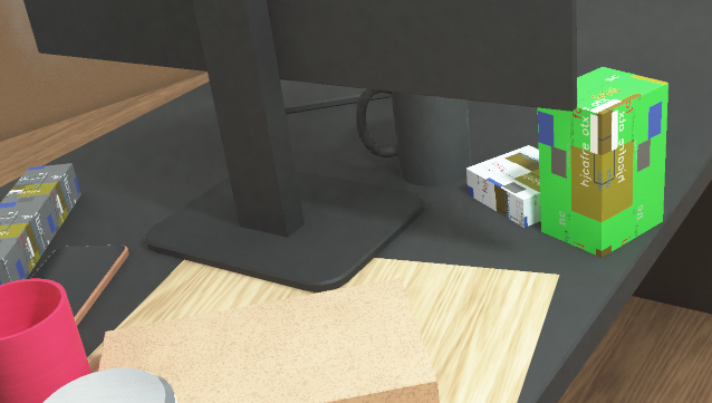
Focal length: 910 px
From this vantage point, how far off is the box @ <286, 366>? 601 millimeters.
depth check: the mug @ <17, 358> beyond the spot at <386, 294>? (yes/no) No.
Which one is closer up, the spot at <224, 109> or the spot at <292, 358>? The spot at <292, 358>.
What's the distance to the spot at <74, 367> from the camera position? 606 millimeters.
